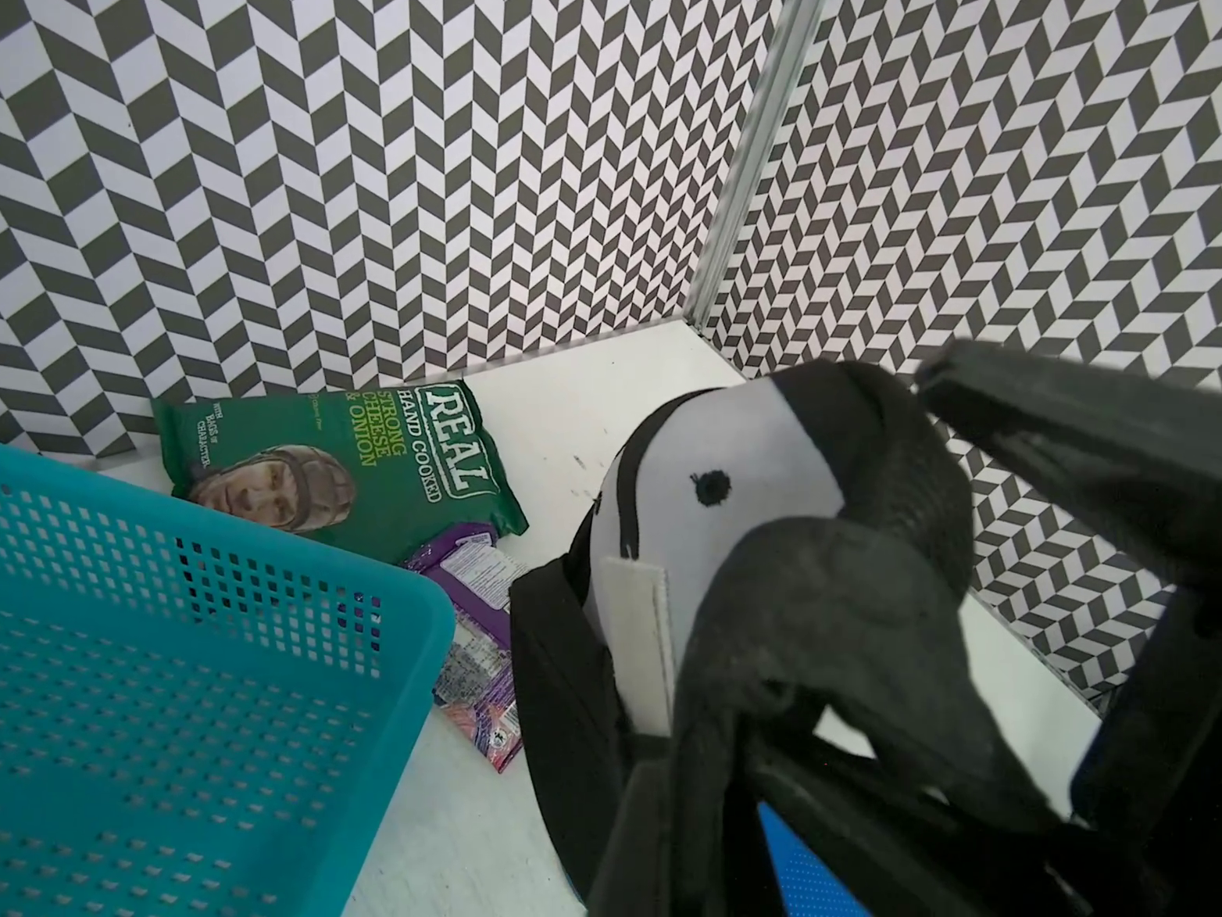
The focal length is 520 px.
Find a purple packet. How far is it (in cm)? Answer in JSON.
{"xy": [459, 560], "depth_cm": 43.4}
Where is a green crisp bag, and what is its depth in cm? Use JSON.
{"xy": [360, 472], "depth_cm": 46.4}
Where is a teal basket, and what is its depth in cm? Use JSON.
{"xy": [141, 680], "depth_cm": 34.8}
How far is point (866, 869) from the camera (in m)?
0.07
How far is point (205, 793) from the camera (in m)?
0.32
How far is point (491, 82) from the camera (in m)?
0.44
